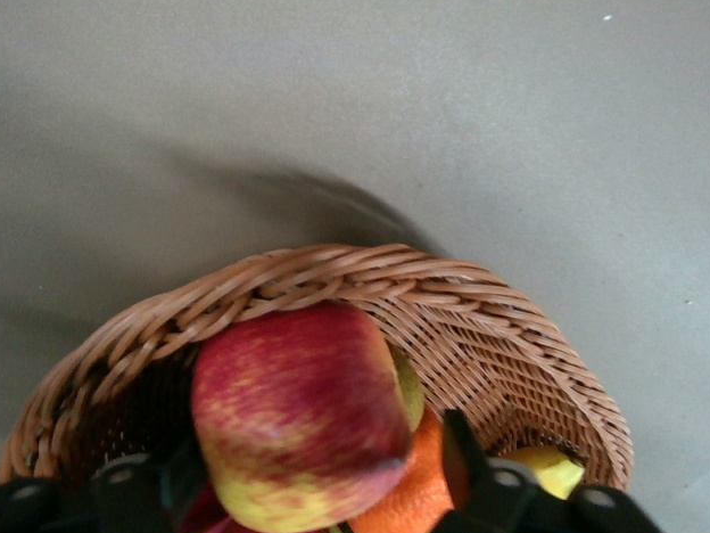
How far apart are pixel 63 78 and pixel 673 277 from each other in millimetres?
330

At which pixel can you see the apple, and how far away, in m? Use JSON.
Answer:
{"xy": [296, 423], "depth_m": 0.119}

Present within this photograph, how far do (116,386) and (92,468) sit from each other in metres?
0.049

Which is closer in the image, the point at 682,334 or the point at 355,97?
the point at 355,97

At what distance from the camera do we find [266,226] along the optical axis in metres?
0.190

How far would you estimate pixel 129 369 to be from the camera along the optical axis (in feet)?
0.435

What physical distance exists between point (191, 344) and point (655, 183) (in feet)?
0.790

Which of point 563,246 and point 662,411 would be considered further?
point 662,411

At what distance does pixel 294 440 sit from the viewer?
4.66 inches

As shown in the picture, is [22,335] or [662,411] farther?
[662,411]

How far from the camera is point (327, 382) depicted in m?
0.125

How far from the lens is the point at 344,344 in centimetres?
13.3

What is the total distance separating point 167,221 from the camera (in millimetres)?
179

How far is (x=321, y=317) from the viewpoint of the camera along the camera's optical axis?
0.136 metres

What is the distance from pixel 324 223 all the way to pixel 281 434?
0.334 feet

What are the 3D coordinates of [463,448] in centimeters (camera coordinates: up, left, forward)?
(-5.2, -3.1, 12.5)

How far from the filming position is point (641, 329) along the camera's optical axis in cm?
29.2

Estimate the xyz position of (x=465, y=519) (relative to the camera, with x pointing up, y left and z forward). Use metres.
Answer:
(-0.050, -0.022, 0.087)
